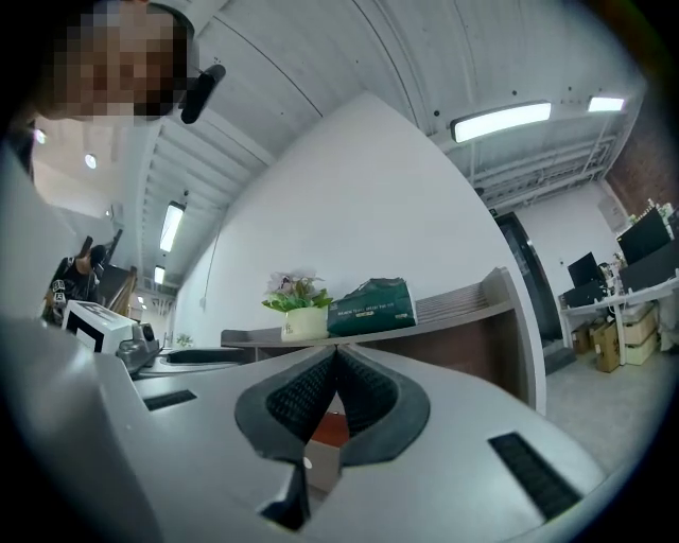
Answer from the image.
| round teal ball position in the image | round teal ball not found |
